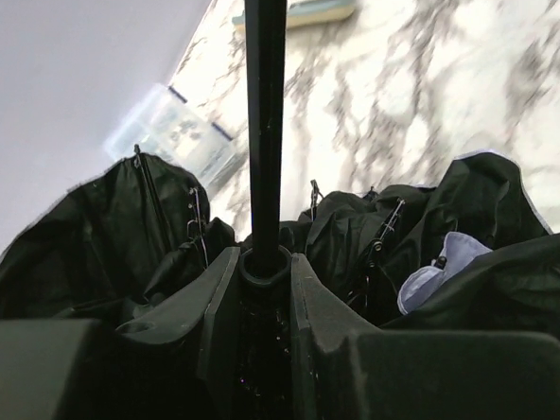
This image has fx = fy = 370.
### Say the depth of the spot at pixel (61, 13). Reply in plain English.
Maybe 47.3 centimeters.

### What's the distance from my viewpoint to the spot at pixel (337, 9)? Reply in plain English.
The camera is 49.8 centimeters from the spot at pixel (337, 9).

### From the camera, how far is the spot at pixel (545, 0)? Reply in plain English.
Around 42.4 centimeters.

### 80 centimeters — is the spot at pixel (558, 201) closer than that to the camera? (Y/N)
Y

